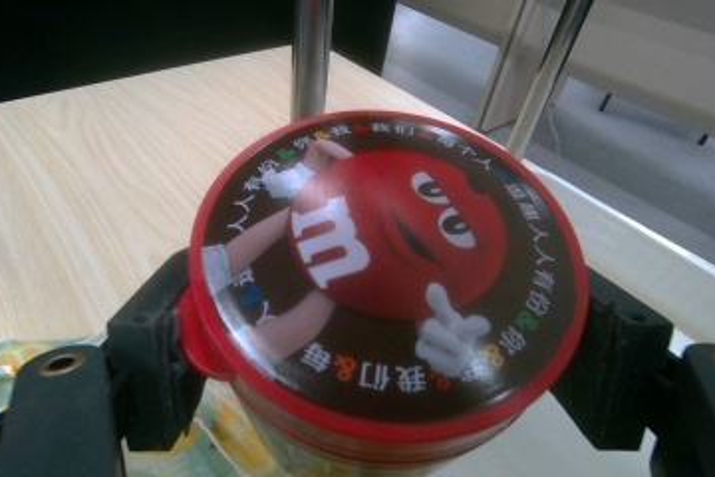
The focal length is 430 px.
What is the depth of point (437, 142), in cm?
9.0
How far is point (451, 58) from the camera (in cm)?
238.6
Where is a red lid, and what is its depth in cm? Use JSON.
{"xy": [388, 301], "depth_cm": 6.8}
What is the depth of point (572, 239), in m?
0.078
